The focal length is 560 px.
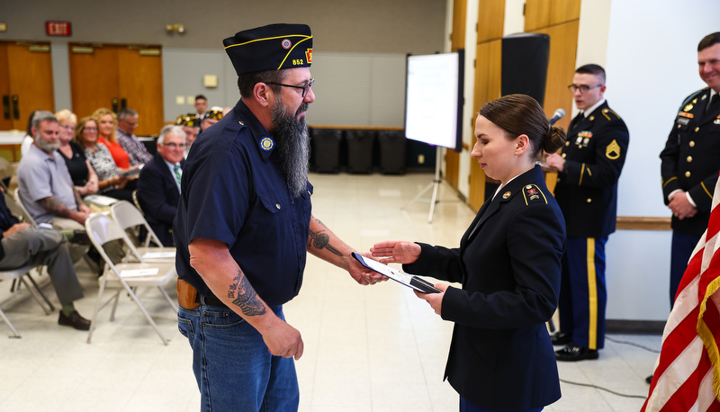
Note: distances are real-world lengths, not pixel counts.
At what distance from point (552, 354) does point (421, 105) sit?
20.4 feet

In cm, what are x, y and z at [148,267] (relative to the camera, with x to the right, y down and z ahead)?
(-146, 43, 388)

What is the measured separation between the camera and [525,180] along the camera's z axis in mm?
1611

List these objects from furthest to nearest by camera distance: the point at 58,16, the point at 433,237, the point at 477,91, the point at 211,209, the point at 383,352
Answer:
1. the point at 58,16
2. the point at 477,91
3. the point at 433,237
4. the point at 383,352
5. the point at 211,209

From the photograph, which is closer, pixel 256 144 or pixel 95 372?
pixel 256 144

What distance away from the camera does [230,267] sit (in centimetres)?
153

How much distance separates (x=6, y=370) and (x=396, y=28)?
33.5 ft

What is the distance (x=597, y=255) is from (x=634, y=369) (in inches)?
27.6

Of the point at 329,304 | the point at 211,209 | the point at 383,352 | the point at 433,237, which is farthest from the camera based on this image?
the point at 433,237

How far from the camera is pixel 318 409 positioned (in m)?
2.88

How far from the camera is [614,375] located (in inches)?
129

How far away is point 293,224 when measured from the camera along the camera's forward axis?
1731 mm

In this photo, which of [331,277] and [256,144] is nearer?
[256,144]

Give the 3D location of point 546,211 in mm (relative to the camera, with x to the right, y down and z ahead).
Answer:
(506, 16, 1521)

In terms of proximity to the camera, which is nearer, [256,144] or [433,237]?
[256,144]

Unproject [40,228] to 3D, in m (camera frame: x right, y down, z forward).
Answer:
(-2.25, 0.16, 3.94)

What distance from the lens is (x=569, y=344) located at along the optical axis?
11.6 feet

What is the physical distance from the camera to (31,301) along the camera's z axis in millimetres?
4336

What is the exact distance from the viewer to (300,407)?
2.90 meters

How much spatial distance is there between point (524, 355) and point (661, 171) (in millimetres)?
2260

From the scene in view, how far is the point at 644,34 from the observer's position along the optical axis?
355cm

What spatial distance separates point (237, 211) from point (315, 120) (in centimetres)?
1089

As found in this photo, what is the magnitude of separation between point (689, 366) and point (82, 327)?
362 centimetres
